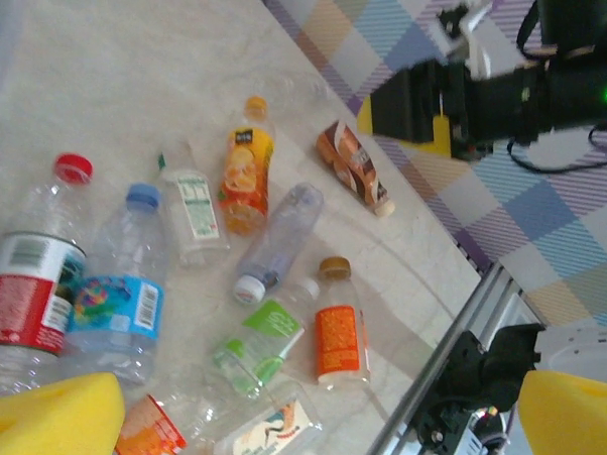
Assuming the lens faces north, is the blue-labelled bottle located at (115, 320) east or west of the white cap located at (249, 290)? west
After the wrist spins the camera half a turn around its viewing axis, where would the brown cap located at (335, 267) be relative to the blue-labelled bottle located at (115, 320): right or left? left
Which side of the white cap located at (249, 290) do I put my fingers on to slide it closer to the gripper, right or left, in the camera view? left
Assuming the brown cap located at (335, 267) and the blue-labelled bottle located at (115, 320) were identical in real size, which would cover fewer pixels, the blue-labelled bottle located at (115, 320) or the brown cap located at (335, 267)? the brown cap
